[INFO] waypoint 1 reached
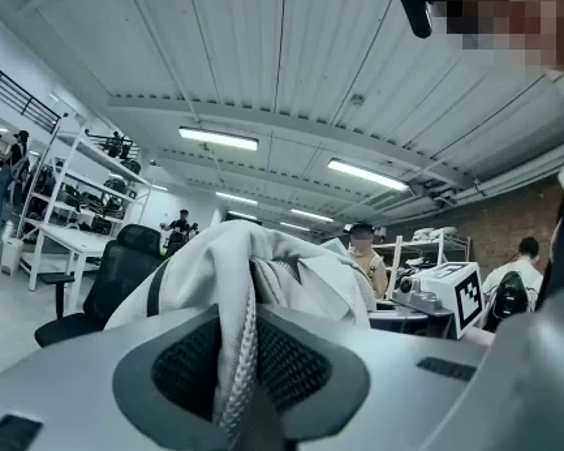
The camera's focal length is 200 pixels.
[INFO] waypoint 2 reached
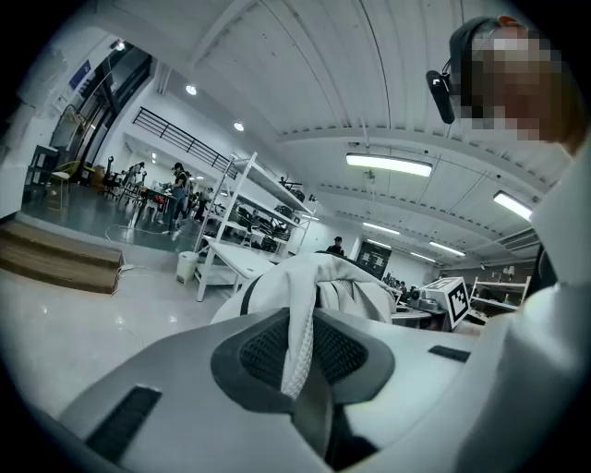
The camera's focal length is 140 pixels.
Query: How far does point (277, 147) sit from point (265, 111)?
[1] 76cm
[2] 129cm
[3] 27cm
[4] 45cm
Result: 1
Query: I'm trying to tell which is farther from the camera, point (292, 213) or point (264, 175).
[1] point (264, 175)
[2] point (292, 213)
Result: 2
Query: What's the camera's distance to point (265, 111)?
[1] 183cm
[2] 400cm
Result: 1
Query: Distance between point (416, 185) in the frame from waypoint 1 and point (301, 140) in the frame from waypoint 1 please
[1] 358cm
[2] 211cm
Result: 2
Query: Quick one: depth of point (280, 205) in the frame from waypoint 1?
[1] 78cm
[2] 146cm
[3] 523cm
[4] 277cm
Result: 3
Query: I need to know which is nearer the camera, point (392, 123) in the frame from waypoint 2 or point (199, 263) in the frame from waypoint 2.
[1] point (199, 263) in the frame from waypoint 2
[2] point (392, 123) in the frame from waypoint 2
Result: 2
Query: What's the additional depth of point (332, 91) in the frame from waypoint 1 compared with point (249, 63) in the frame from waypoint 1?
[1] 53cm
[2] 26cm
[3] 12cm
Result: 2
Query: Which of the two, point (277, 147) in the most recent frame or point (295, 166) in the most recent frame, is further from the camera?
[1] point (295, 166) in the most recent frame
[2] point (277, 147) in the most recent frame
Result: 1
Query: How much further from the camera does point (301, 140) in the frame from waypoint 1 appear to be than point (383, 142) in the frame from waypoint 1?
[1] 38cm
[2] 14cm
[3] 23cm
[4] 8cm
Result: 1
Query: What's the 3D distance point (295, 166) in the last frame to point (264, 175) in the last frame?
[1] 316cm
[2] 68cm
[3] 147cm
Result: 3
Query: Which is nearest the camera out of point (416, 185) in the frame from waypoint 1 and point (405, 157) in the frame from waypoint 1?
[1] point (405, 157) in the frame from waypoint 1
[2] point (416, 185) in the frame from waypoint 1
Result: 1
